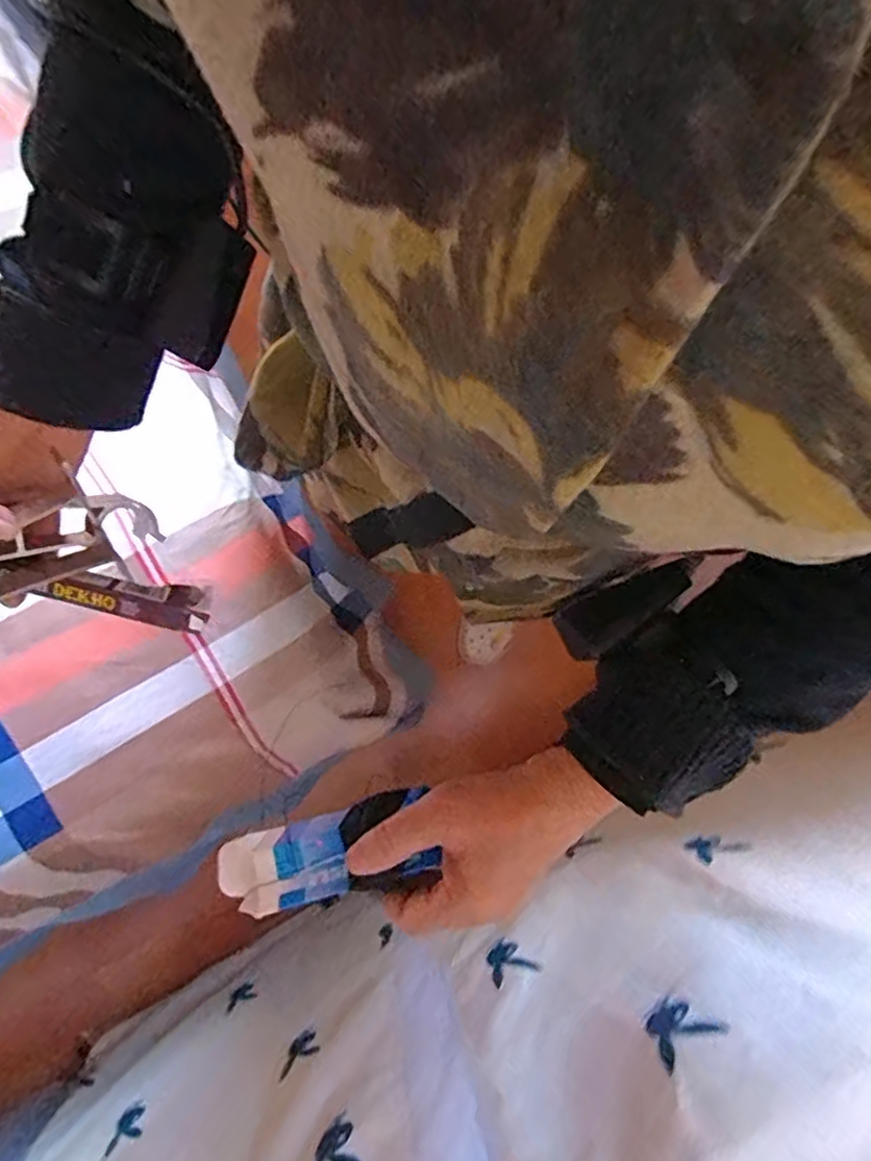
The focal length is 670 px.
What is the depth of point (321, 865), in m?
0.366
